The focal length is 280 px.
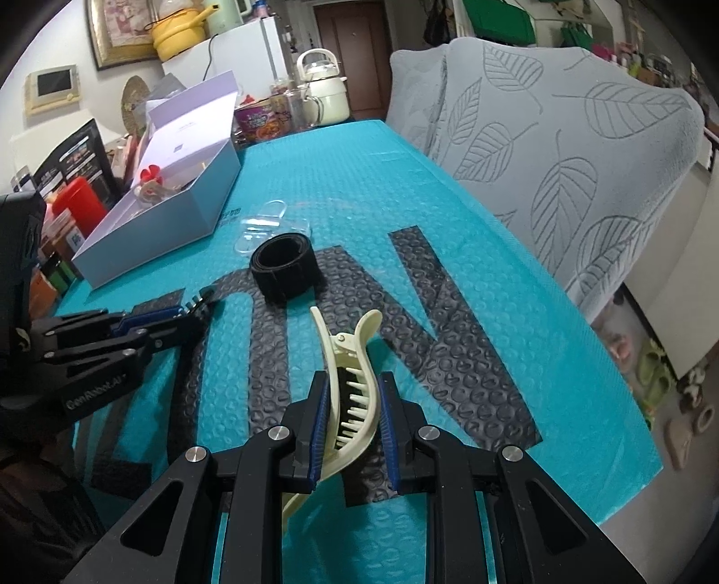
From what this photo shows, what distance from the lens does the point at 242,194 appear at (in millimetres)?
316

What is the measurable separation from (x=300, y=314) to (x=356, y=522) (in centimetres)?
12.1

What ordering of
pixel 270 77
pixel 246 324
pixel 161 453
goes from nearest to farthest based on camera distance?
1. pixel 161 453
2. pixel 246 324
3. pixel 270 77

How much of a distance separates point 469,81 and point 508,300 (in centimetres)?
41.2

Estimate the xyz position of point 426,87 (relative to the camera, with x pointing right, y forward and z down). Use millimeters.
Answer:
(194, 548, -582)

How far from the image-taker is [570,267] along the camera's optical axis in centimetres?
22.3

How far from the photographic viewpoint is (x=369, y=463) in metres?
0.103

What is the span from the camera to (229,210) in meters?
0.290

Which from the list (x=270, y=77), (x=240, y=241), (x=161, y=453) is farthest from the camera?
(x=270, y=77)

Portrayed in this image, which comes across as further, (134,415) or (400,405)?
(134,415)

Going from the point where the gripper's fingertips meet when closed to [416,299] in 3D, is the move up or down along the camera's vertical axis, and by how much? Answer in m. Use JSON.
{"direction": "up", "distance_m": 0.040}

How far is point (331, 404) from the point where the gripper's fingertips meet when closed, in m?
0.028

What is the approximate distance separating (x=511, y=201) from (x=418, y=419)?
1.060ft

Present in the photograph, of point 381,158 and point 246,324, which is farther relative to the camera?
point 381,158

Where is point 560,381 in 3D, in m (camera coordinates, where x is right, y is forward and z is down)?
(0.097, 0.099, 0.035)

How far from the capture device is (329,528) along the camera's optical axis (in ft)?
0.279

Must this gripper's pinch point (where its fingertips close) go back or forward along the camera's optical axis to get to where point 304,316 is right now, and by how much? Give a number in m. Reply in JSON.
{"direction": "forward", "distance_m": 0.038}

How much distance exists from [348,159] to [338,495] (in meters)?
0.349

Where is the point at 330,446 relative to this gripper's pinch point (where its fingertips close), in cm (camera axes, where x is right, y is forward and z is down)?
(-0.9, -3.6, 1.5)

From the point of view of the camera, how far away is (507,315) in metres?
0.133

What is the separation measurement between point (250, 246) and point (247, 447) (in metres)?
0.192

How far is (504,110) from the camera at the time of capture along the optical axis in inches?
10.78

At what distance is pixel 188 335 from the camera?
0.162 m

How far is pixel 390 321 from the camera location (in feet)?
0.503

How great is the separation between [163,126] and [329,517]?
746 mm

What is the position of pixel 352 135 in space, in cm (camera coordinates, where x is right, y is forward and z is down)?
(0.0, 38.0, -27.0)

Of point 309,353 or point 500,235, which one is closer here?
point 309,353
